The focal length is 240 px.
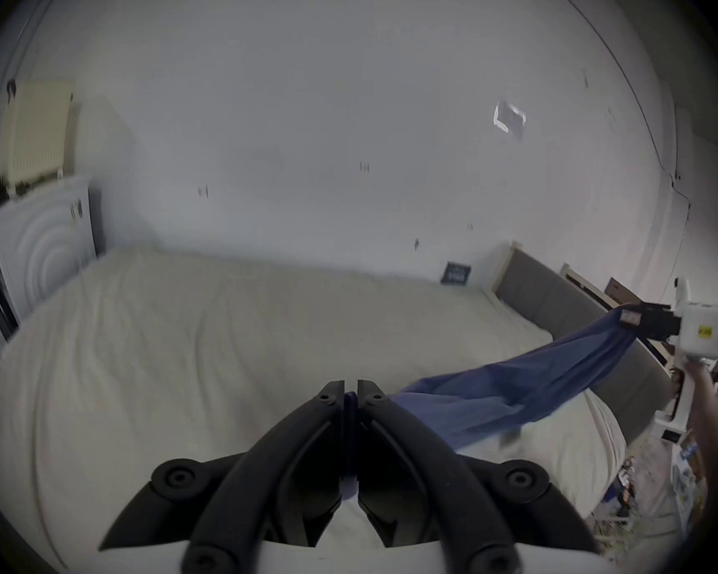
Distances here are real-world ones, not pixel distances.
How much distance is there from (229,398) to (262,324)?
244mm

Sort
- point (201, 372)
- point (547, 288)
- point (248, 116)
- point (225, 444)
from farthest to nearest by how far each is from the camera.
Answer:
point (547, 288)
point (248, 116)
point (201, 372)
point (225, 444)

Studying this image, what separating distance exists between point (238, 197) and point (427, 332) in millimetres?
869

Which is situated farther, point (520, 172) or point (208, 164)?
point (520, 172)

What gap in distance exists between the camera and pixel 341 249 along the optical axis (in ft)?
3.36

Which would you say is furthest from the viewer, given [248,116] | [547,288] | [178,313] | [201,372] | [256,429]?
[547,288]

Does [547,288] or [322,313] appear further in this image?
[547,288]

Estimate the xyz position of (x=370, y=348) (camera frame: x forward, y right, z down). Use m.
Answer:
(0.628, 0.032, 0.168)

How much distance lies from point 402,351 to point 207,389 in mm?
501

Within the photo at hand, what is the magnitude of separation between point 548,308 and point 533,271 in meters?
0.21

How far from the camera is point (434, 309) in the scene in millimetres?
922

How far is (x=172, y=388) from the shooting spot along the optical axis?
339 mm

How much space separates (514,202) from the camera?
1076mm

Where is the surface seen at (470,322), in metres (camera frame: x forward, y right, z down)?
(0.897, 0.456, 0.147)

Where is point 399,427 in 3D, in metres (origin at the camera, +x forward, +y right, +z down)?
(0.071, 0.014, 0.047)

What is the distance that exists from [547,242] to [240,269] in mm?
1805

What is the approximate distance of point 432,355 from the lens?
2.183ft

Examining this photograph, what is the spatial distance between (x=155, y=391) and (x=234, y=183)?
777 mm

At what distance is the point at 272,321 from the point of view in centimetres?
61.2

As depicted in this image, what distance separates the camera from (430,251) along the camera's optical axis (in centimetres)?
112.3

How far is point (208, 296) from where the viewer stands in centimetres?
60.7

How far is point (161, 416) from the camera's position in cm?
28.4
